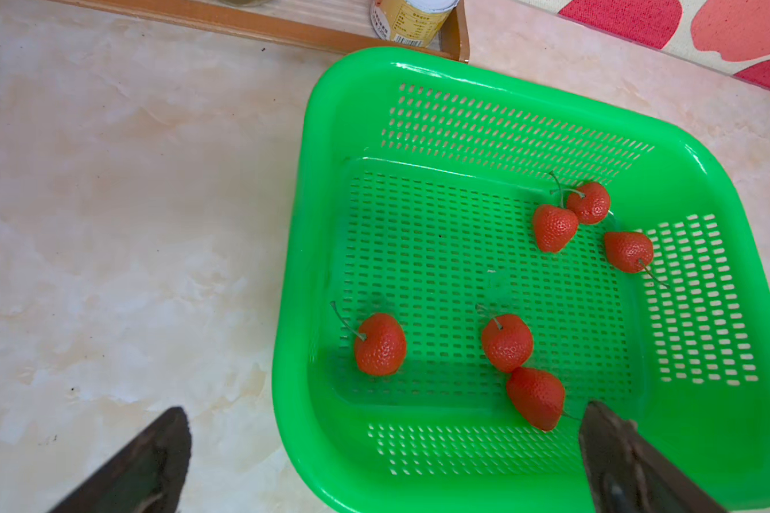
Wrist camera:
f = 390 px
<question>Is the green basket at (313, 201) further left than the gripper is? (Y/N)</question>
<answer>Y.</answer>
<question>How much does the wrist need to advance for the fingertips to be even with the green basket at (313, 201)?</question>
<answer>136 mm or so.</answer>
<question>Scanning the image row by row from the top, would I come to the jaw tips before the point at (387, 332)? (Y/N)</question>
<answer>N.</answer>
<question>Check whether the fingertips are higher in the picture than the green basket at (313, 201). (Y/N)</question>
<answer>N.</answer>
